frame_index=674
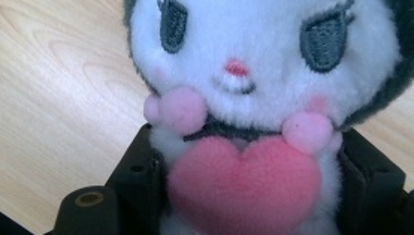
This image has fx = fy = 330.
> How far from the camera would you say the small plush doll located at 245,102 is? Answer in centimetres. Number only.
7.3
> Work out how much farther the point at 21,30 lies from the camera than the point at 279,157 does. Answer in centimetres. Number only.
17.5
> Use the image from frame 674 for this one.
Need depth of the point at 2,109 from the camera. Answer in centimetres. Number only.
25.5
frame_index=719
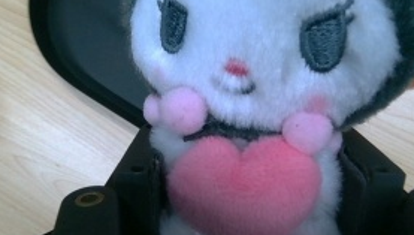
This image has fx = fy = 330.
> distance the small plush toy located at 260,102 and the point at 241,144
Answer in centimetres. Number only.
1.2
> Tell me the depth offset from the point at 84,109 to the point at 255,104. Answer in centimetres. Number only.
-23.4
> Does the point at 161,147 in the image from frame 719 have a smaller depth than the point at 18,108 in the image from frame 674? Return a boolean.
true
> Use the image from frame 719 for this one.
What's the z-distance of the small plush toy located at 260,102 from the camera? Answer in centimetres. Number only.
7.5
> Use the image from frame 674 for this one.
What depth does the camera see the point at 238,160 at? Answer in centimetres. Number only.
7.4
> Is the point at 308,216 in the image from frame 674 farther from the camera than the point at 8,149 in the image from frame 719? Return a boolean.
false
